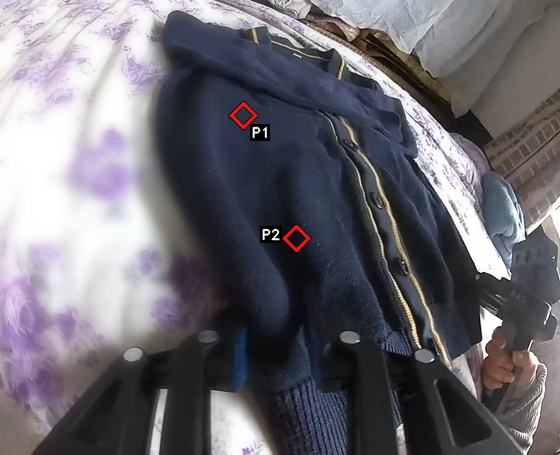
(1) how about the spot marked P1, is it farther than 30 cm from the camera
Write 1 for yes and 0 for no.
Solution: 0
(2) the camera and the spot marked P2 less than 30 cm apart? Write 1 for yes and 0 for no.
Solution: 1
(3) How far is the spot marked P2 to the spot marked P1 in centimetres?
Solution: roughly 9.4 cm
